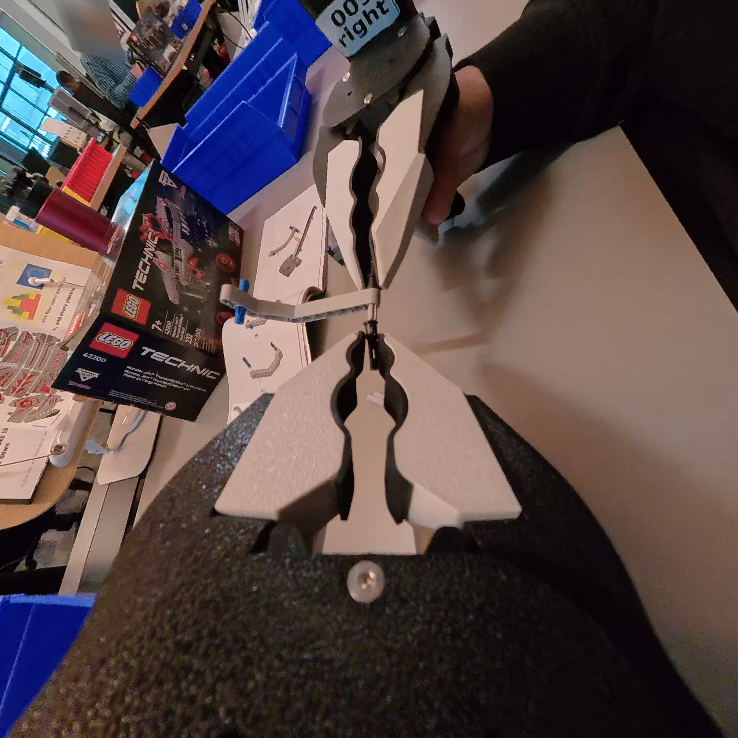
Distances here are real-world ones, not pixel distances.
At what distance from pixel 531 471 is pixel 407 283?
9.02 inches

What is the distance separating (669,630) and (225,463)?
0.19m

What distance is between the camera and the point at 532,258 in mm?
222

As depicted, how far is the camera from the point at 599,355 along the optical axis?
17.9 cm

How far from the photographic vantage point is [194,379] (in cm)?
37.7

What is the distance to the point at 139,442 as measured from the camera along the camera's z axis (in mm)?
454

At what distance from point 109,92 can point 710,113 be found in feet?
13.43

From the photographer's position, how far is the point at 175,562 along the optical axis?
0.183ft

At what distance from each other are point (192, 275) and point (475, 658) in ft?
1.49

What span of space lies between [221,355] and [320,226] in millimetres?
203

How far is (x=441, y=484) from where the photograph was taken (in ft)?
0.23

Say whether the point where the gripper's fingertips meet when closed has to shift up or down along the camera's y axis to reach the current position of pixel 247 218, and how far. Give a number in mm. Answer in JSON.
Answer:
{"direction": "up", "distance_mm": 242}

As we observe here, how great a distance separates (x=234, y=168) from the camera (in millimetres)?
498

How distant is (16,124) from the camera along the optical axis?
4.44 m

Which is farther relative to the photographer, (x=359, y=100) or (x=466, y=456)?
(x=359, y=100)

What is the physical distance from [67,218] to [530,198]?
24.81 inches

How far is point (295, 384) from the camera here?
10.1cm

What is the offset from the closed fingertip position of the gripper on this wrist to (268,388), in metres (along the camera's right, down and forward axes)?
(-0.106, 0.035, 0.175)

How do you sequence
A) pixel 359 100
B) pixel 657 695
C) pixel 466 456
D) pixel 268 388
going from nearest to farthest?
pixel 657 695 < pixel 466 456 < pixel 359 100 < pixel 268 388

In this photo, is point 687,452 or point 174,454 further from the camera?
point 174,454

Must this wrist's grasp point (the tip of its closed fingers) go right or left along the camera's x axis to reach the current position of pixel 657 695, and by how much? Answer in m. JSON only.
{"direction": "right", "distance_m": 0.039}

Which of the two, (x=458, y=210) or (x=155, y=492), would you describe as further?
(x=155, y=492)

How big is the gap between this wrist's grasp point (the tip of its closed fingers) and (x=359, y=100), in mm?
146

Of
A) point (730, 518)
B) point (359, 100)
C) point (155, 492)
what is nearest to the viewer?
point (730, 518)

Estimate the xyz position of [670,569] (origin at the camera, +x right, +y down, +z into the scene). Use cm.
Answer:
(13.3, 8.8, 13.7)

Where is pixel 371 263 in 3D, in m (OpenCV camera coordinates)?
(0.001, -0.055, 0.161)

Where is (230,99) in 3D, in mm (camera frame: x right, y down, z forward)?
(-259, -503, 577)
